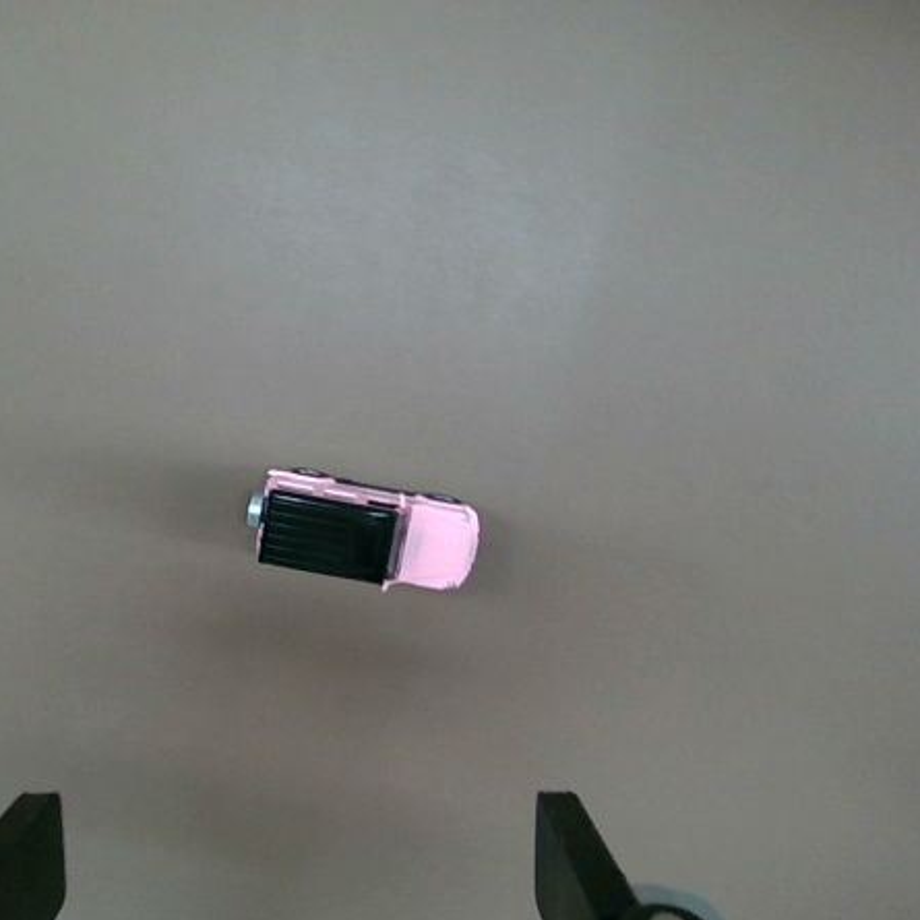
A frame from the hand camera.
how far is the pink jeep toy away from the gripper tips
In inches, please. -> 11 inches.
